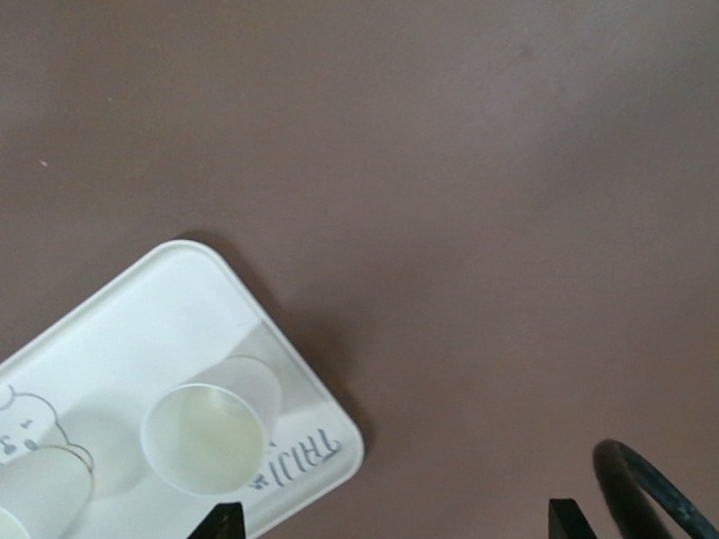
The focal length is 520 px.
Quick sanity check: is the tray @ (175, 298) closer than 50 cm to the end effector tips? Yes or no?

yes

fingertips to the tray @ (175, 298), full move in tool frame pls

17.0 cm left; 5.1 cm up; 21.5 cm forward

